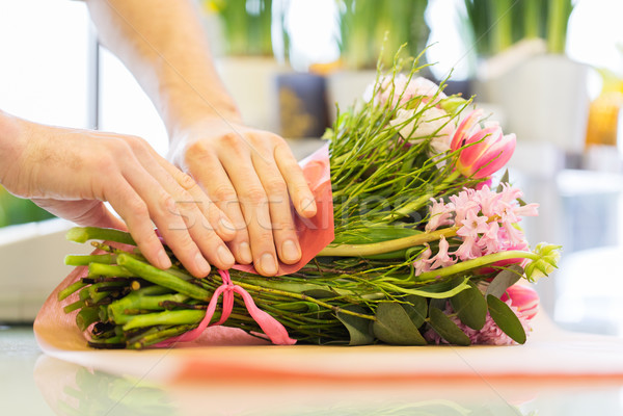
Estimate the actual length of the bouquet of flowers at pixel (379, 247). Reply in plain English.
About 405 millimeters.
How much is the width of the green stem at pixel (386, 244)? Reply in plain English.
I'd say 9 millimeters.
Not the pixel distance, the real one: how far is the bouquet of flowers at pixel (379, 247) from the green stem at pixel (386, 244)? Reply in plain English.
Roughly 6 millimeters in a straight line.
How far from the camera would you say the green stem at pixel (386, 244) is? Reply in plain English.
Close to 787 millimeters.
Let me know the depth of the pink ribbon. Reply in plain English.
Maybe 757 millimeters.
